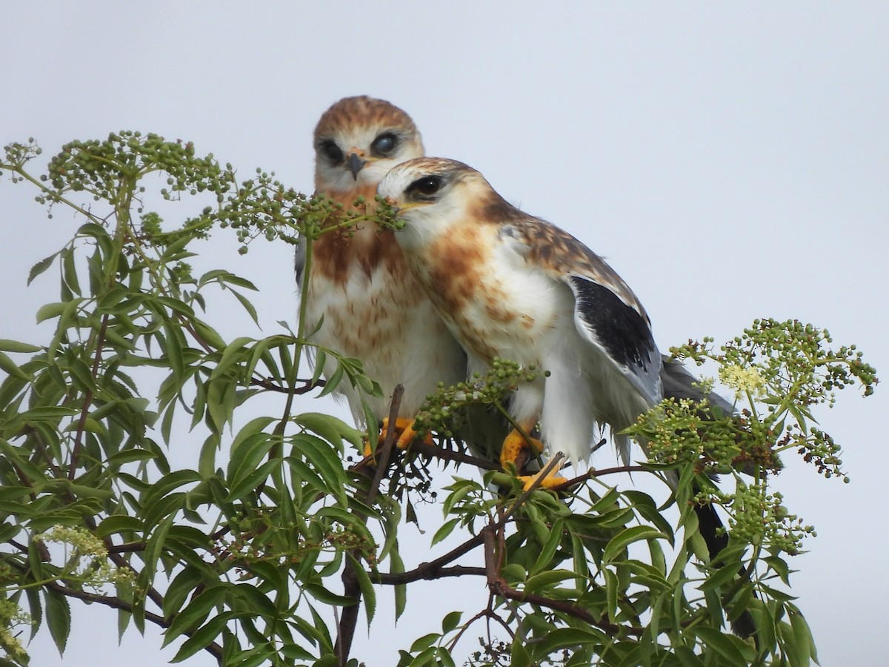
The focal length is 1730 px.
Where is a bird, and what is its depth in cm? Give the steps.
Pixel: (537, 317)
Edges: (405, 164), (754, 631)
Span in pixels = √((754 − 405)² + (631 − 164)²) = 583 px
Real span ≈ 35.0 cm
Depth = focal length × real span / span in pixels = 1730 × 35.0 / 583 = 103.9 cm
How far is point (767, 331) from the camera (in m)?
0.877
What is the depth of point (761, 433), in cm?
85.3
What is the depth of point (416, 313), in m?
1.097
